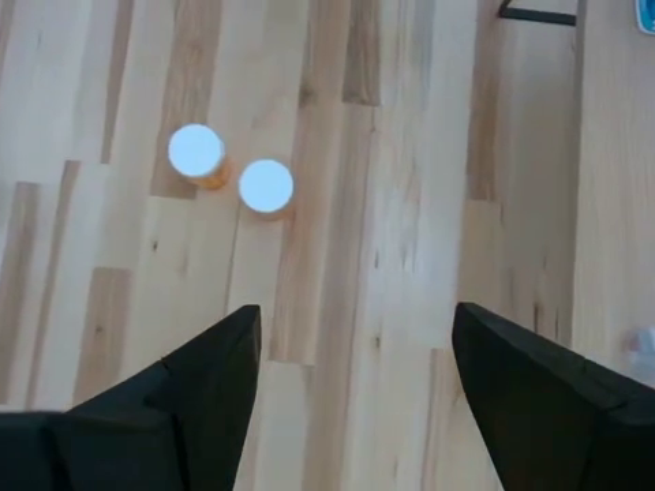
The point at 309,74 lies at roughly 451 mm from the camera.
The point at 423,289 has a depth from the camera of 435 mm.
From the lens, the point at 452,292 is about 436 mm away.
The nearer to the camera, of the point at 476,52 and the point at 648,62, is the point at 648,62.
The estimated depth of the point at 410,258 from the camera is 437 mm.
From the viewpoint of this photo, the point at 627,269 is 294 mm away.
